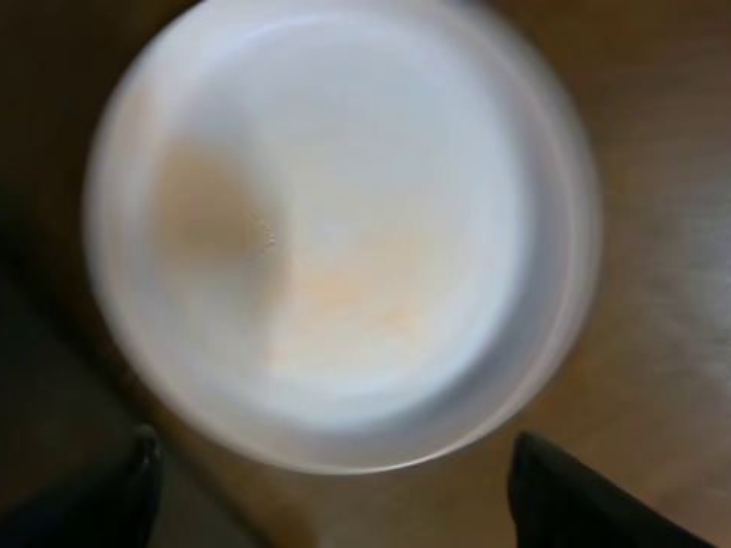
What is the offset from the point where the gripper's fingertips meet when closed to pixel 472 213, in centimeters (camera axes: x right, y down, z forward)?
(4.9, -5.8, 10.6)

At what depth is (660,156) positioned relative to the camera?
0.612ft

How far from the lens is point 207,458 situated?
0.249 metres

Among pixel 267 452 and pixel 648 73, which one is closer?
pixel 648 73

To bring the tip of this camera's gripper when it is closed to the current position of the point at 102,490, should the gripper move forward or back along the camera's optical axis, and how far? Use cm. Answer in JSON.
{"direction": "back", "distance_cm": 2.4}

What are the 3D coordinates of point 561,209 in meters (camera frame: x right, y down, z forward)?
(0.075, -0.025, 0.196)

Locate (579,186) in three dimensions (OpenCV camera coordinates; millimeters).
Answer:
(81, -33, 193)

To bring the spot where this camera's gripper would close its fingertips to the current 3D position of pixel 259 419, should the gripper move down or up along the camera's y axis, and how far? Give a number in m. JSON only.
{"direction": "down", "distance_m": 0.034}

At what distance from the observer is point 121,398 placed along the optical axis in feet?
0.819

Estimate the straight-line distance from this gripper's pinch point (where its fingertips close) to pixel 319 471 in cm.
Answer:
15.5

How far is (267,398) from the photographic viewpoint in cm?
22.9

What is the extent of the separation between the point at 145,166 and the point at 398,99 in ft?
0.361

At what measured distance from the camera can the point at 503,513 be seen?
0.229 metres

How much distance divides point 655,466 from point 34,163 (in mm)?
312

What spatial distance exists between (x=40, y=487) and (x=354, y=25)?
0.300 meters

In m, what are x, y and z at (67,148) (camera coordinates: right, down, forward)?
(-0.142, -0.060, 0.225)

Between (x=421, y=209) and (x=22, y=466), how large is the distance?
0.271 meters

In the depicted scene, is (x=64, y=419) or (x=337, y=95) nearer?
(x=337, y=95)

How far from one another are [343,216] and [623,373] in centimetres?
13.0

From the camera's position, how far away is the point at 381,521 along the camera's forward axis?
0.789 feet

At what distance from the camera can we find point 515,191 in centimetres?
19.7

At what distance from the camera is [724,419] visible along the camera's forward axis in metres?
0.203

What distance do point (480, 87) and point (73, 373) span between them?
0.793 ft

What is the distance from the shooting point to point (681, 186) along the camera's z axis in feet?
0.616
